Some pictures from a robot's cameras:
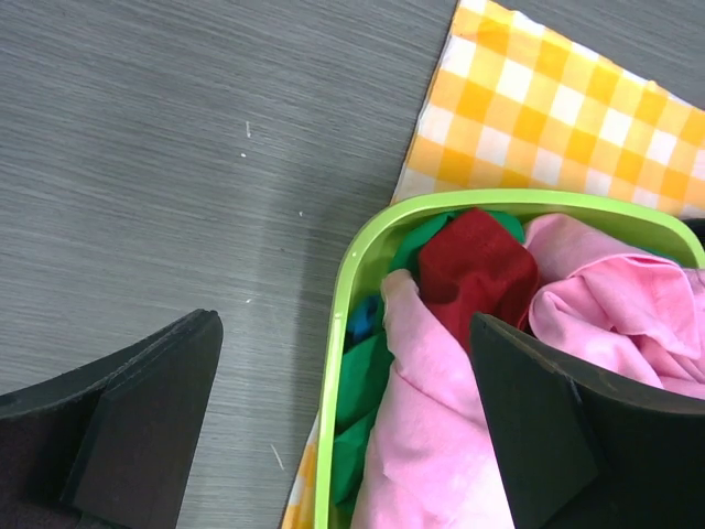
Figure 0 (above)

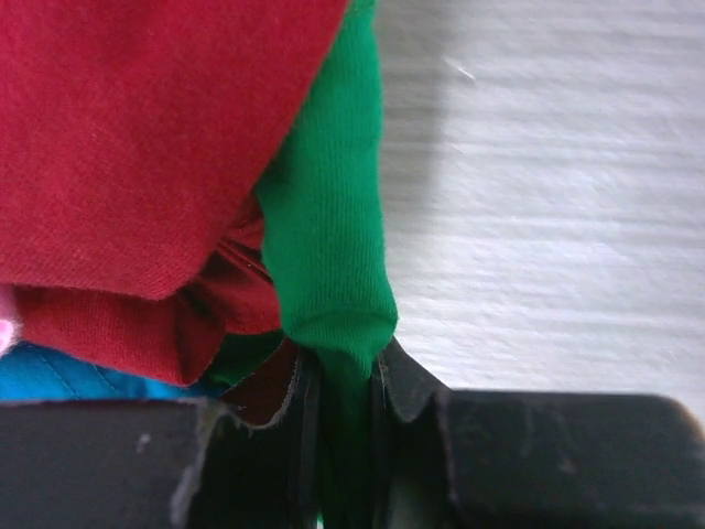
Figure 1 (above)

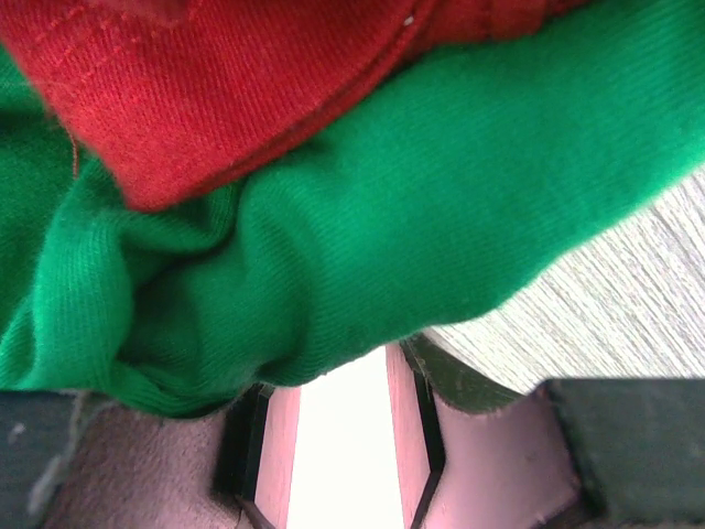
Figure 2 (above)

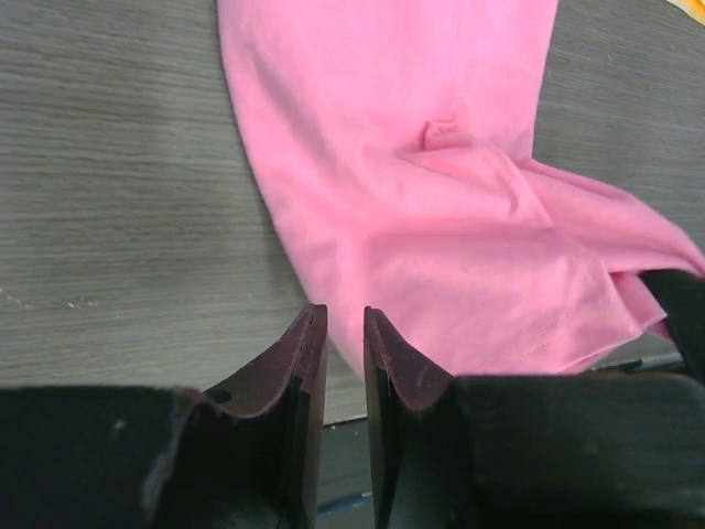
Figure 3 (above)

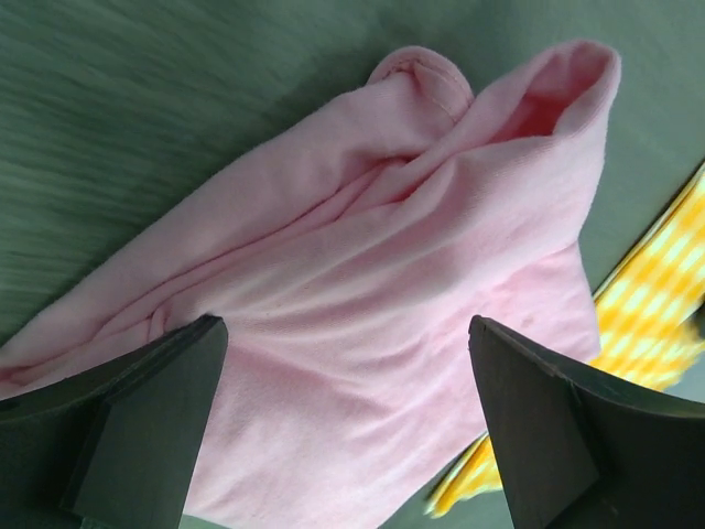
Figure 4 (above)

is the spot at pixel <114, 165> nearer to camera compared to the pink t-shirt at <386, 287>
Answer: Yes.
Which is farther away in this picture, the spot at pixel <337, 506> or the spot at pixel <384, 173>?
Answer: spot at pixel <337, 506>
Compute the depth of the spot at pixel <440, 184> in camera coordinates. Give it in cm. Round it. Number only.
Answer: 13
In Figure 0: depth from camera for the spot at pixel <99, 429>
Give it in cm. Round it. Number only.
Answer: 8
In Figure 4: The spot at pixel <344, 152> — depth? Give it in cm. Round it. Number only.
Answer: 13
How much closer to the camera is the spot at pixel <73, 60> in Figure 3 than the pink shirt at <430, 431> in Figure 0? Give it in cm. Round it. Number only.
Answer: 8
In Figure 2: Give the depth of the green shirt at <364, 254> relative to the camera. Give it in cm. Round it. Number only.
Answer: 5
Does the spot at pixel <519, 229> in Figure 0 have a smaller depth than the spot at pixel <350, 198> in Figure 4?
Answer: No.
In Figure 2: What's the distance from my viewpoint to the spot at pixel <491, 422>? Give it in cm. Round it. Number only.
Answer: 4
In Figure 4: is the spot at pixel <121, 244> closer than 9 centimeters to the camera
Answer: No.
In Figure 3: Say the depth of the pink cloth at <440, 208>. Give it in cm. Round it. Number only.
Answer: 21
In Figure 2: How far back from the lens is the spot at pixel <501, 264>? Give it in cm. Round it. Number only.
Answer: 5
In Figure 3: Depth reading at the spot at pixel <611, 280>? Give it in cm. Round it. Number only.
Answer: 20
